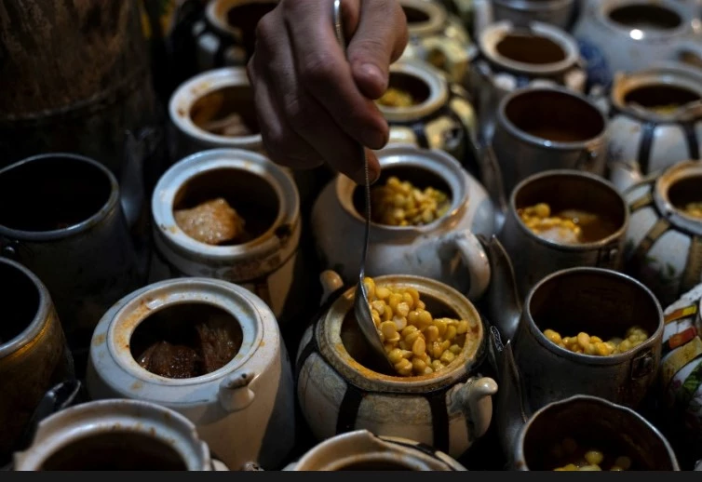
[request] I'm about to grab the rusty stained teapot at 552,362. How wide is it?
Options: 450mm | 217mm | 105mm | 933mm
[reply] 105mm
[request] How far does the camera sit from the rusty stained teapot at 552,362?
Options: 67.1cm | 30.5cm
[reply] 67.1cm
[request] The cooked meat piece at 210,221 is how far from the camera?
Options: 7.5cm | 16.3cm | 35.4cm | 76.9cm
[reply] 76.9cm
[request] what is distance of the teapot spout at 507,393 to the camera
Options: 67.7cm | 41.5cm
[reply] 67.7cm
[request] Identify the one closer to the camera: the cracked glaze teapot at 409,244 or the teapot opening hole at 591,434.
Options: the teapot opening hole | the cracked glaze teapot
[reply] the teapot opening hole
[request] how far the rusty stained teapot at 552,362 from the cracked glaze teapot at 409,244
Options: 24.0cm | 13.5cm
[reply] 13.5cm
